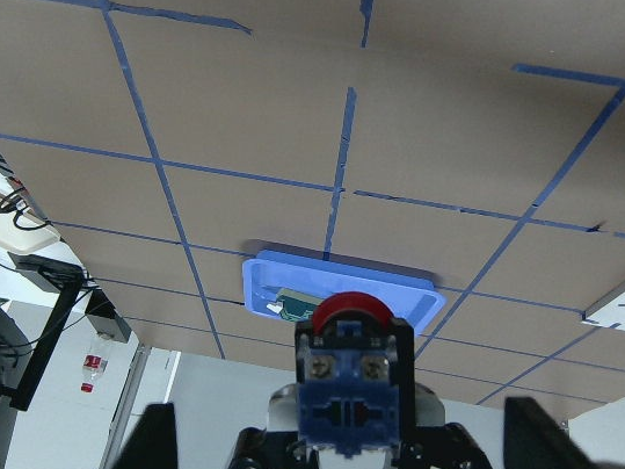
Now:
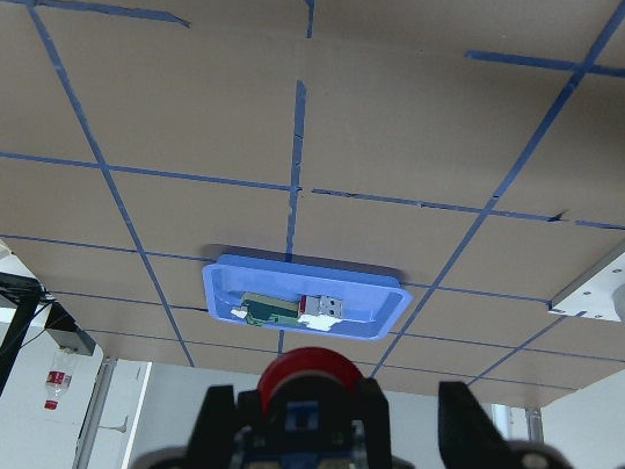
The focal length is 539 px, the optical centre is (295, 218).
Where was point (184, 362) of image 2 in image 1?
[216, 354]
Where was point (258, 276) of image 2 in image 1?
[295, 273]
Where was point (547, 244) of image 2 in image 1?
[584, 254]
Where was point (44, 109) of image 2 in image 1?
[107, 106]
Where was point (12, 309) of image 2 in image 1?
[55, 294]
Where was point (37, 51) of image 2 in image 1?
[107, 52]
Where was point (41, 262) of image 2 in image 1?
[88, 250]
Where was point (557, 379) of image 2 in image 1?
[587, 390]
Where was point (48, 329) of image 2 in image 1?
[88, 314]
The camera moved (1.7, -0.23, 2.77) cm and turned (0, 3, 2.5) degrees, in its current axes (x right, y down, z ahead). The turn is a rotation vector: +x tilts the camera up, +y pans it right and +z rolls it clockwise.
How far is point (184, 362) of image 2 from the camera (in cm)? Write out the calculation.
Match in image 1: (216, 354)
Lens distortion: small
Without the rotation = (216, 354) rotated by (0, -3, -2.5) degrees = (193, 359)
Parallax in x = 193 - 184 = 9 px, too small to triangulate
Depth ~ 144.0 cm
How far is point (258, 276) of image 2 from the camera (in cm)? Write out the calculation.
Match in image 1: (295, 273)
Lens distortion: small
Without the rotation = (295, 273) rotated by (0, -3, -2.5) degrees = (269, 274)
Parallax in x = 269 - 258 = 11 px
Pixels from centre = 269 - 295 = -26 px
Depth = (focal length * move right - pixels from centre * move ahead) / parallax = (539 * 1.7 - (-26) * 2.77) / 11 = (916.3 - (-72.02)) / 11 = 988.32 / 11 = 89.8 cm
